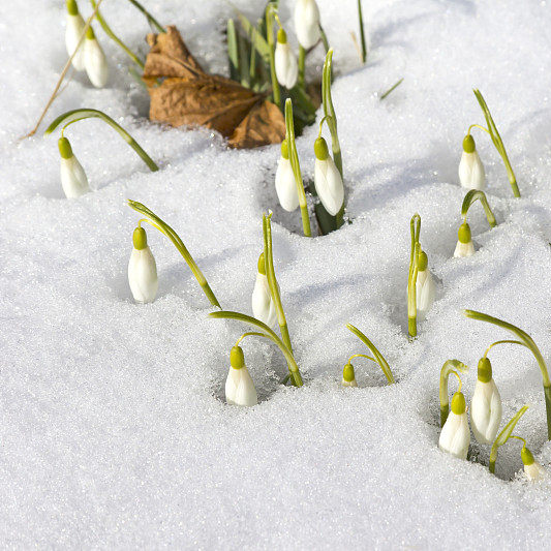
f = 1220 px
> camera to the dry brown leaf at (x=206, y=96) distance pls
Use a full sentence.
The distance from the camera to the dry brown leaf at (x=206, y=96) comes out to 491 millimetres.
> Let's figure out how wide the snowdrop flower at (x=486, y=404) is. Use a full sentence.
The span of the snowdrop flower at (x=486, y=404) from edge to edge is 9 millimetres.
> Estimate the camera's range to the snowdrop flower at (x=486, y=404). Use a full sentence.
The snowdrop flower at (x=486, y=404) is at a depth of 355 millimetres.
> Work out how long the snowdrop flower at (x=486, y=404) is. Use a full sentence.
At full length, the snowdrop flower at (x=486, y=404) measures close to 25 millimetres.
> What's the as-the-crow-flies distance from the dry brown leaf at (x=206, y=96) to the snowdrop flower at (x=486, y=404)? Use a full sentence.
The distance separating the dry brown leaf at (x=206, y=96) and the snowdrop flower at (x=486, y=404) is roughly 203 millimetres.
